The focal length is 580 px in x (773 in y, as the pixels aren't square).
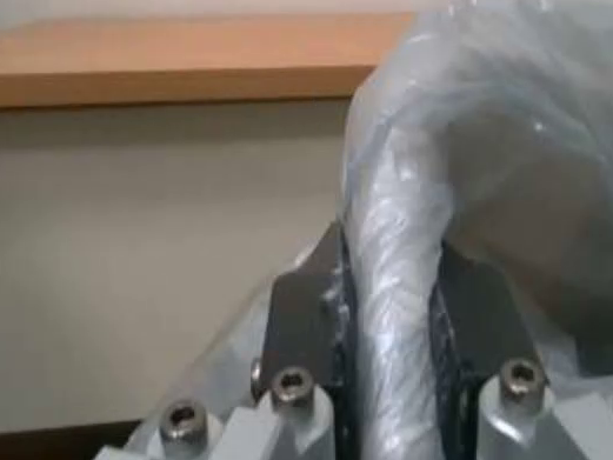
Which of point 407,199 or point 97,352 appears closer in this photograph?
point 407,199

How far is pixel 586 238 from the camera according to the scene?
167 mm

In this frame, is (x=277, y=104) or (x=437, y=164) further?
(x=277, y=104)

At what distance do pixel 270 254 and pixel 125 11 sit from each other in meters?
0.355

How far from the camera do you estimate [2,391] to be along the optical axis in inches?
13.95

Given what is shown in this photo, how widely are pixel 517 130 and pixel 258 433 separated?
0.329ft

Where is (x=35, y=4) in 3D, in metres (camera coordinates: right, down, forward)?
(-0.273, -0.172, 0.591)

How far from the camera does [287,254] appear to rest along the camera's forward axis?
35.2 centimetres

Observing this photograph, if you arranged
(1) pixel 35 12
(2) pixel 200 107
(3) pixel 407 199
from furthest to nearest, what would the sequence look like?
(1) pixel 35 12 > (2) pixel 200 107 > (3) pixel 407 199

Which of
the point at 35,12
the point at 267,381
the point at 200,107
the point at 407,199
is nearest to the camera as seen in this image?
the point at 267,381

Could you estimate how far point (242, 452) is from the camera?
0.085 metres

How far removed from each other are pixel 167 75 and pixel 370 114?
18.7 cm

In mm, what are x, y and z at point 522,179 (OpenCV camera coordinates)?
(61, -11, 159)

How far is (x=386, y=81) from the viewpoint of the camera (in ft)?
0.497

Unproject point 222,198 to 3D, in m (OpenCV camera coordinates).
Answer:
(-0.048, -0.014, 0.339)

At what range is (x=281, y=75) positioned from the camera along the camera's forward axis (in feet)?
1.039

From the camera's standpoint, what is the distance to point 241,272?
1.152ft

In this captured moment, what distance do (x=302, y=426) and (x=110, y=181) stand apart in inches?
10.23

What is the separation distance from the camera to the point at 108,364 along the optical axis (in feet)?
1.171

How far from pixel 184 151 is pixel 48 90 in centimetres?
7.3

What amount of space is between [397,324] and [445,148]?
0.043 metres

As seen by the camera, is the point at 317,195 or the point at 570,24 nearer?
the point at 570,24

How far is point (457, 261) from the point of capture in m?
0.131
